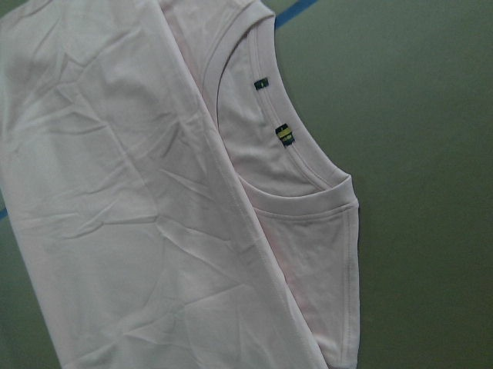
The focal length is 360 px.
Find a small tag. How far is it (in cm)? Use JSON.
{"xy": [285, 134], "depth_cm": 29.9}
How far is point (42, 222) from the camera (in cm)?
40.6
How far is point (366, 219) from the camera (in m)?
0.277
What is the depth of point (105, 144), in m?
0.374
